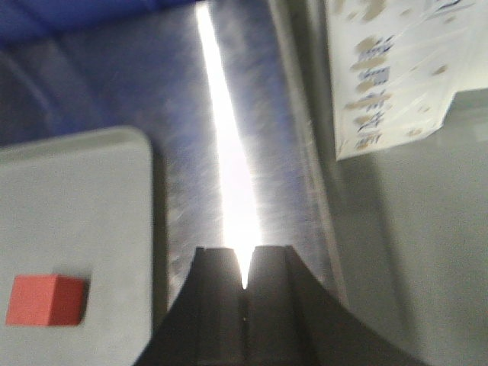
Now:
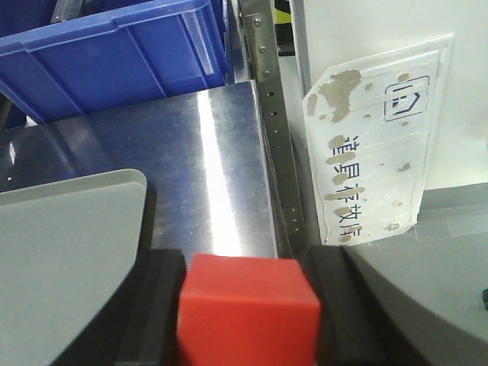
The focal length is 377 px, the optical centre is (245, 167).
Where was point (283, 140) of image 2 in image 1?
[303, 49]
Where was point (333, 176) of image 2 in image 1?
[357, 84]
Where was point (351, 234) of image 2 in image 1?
[369, 142]
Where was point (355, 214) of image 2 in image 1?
[376, 122]
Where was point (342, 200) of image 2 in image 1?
[364, 108]
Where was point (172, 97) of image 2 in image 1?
[166, 14]
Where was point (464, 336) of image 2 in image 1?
on the gripper
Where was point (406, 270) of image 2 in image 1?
[424, 177]
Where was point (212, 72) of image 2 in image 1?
out of view
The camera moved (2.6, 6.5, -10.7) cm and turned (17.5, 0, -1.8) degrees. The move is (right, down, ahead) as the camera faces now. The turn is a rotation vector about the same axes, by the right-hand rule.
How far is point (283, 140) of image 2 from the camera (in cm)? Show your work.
Same point in image 1: (303, 49)
Lens distortion: small
With the camera's turn undone = (303, 49) rotated by (-17.5, 0, 1.8) degrees = (302, 170)
Disparity in y = 170 - 140 = 30 px
Pixels from centre = 170 - 167 = 3 px
Depth = (focal length * move down - pixels from centre * move ahead) / disparity = (377 * 6.5 - 3 * (-10.7)) / 30 = (2450.5 - (-32.1)) / 30 = 2482.6 / 30 = 82.8 cm
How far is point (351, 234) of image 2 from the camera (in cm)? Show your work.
Same point in image 1: (369, 142)
Lens distortion: small
With the camera's turn undone = (369, 142) rotated by (-17.5, 0, 1.8) degrees = (371, 263)
Disparity in y = 263 - 234 = 29 px
Pixels from centre = 263 - 167 = 96 px
Depth = (focal length * move down - pixels from centre * move ahead) / disparity = (377 * 6.5 - 96 * (-10.7)) / 29 = (2450.5 - (-1027.2)) / 29 = 3477.7 / 29 = 119.9 cm
